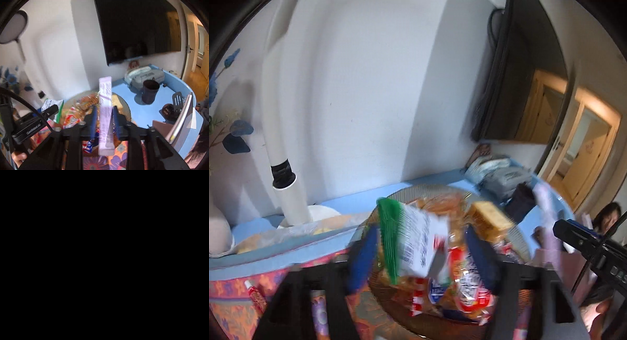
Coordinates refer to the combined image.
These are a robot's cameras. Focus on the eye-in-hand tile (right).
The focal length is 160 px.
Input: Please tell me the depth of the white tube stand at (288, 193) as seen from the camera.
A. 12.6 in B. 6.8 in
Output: B. 6.8 in
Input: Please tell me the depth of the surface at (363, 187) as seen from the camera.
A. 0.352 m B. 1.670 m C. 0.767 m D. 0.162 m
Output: A. 0.352 m
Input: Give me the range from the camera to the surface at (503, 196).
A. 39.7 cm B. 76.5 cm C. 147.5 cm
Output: A. 39.7 cm
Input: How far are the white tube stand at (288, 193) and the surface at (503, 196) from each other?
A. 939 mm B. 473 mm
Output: B. 473 mm
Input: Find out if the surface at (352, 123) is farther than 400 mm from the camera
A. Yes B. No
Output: B. No
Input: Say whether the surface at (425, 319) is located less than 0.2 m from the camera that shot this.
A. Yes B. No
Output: A. Yes
